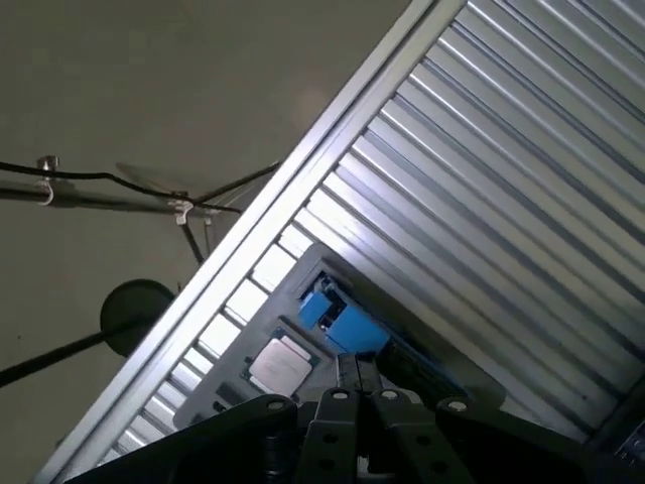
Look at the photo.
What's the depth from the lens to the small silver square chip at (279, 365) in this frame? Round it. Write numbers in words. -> Thirteen inches
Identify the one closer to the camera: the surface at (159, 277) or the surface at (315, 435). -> The surface at (315, 435)
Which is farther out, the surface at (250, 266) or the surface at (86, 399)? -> The surface at (86, 399)
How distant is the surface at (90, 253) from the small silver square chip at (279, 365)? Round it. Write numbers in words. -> Forty-one inches
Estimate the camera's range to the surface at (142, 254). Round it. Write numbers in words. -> Forty-five inches
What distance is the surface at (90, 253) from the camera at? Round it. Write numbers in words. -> Forty-five inches
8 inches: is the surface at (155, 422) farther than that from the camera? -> Yes
